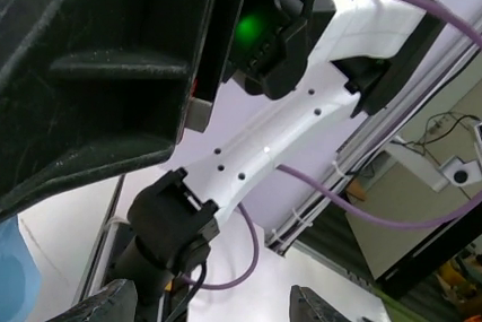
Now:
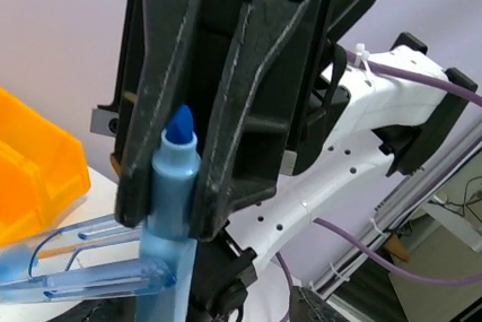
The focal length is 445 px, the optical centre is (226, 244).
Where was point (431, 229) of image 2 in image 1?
[387, 166]
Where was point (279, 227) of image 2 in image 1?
[241, 176]
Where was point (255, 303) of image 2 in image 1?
[218, 256]
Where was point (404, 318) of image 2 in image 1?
[361, 254]
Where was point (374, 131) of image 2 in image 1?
[339, 66]
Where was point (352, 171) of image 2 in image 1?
[317, 112]
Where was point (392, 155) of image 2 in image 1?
[358, 94]
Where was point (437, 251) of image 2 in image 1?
[391, 189]
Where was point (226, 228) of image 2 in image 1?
[184, 180]
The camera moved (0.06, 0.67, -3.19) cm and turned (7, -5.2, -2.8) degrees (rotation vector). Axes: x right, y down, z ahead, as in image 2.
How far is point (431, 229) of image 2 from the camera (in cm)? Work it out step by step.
In image 1: (387, 166)
Lens distortion: small
With the camera's turn undone = (387, 166) rotated by (-7, 5.2, 2.8) degrees = (434, 228)
Shift in x = 434 − 431 = 3 px, too small to triangulate
Depth ≈ 388.5 cm
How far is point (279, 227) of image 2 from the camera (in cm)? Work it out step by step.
In image 1: (241, 176)
Lens distortion: small
With the camera's turn undone = (241, 176) rotated by (-7, 5.2, 2.8) degrees = (283, 232)
Shift in y = 232 − 227 = 5 px, too small to triangulate
Depth ≈ 47.3 cm
